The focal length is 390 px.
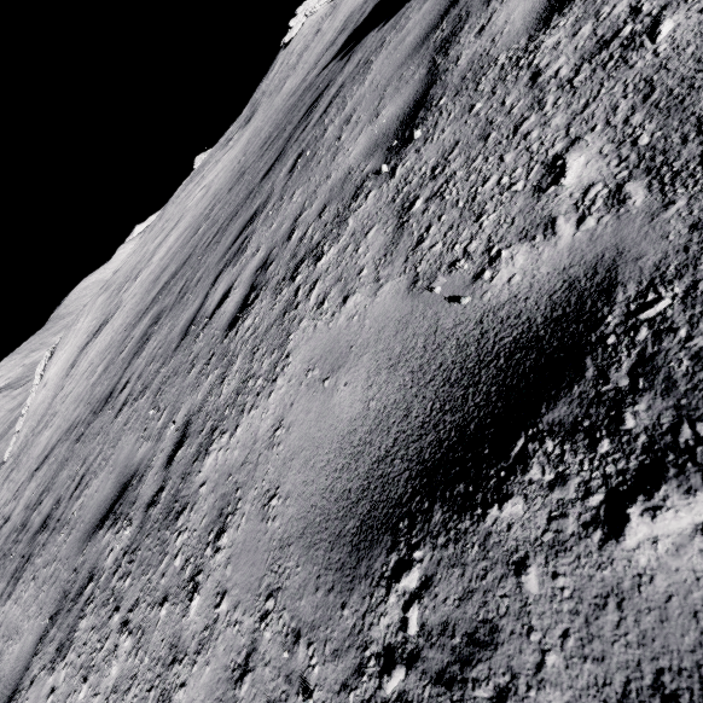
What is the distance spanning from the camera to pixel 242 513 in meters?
1.90

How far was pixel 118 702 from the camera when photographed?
1944 millimetres

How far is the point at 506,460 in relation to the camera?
1.01m

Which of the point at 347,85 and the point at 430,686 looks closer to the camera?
the point at 430,686

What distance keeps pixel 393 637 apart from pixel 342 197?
285 centimetres

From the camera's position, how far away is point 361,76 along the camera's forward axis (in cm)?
485

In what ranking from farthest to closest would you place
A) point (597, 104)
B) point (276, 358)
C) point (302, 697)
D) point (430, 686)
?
point (276, 358)
point (597, 104)
point (302, 697)
point (430, 686)

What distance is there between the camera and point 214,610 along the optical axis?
1.69 metres

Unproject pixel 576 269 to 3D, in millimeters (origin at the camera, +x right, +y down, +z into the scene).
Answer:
(654, -239, 1107)

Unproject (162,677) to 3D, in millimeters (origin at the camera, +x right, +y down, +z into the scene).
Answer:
(-830, 1426, 1757)

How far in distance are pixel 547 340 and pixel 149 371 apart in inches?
253

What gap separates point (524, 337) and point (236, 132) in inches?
1425

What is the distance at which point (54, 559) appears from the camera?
4707 millimetres

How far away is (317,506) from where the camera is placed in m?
1.50

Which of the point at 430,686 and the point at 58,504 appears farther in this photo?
the point at 58,504

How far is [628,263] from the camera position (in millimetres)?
997

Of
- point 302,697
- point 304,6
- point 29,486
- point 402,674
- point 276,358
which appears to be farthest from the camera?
point 304,6

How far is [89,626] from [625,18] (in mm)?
4488

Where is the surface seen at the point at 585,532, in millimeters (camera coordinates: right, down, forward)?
(483, 371, 807)

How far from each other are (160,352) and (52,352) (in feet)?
129

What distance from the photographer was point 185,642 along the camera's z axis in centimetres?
175

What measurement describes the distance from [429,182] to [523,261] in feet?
3.27

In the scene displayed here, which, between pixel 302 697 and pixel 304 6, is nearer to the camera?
pixel 302 697
